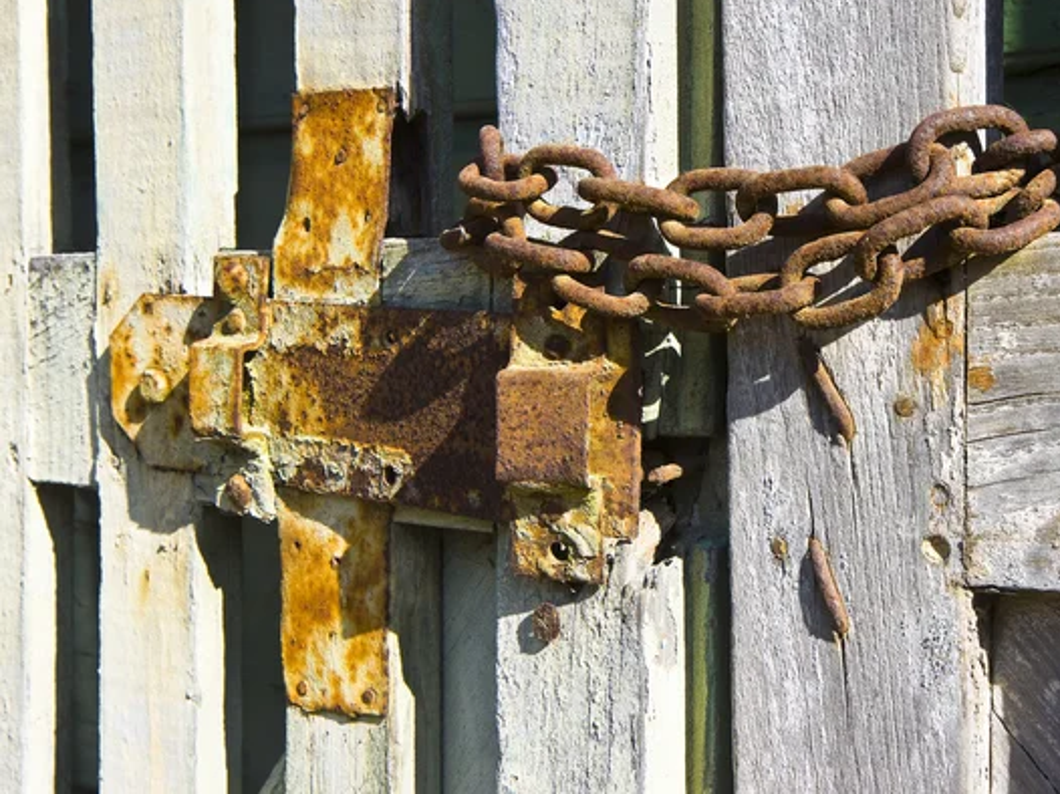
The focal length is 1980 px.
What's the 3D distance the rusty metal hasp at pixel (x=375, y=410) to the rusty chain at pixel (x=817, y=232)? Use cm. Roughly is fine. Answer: Close to 22 cm.
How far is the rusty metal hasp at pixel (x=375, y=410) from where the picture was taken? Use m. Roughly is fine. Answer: The camera is 0.85 m from the rusty metal hasp at pixel (x=375, y=410).
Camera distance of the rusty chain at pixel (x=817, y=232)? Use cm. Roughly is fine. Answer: 75 cm.
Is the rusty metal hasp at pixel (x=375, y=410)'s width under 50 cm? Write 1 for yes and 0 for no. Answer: 1
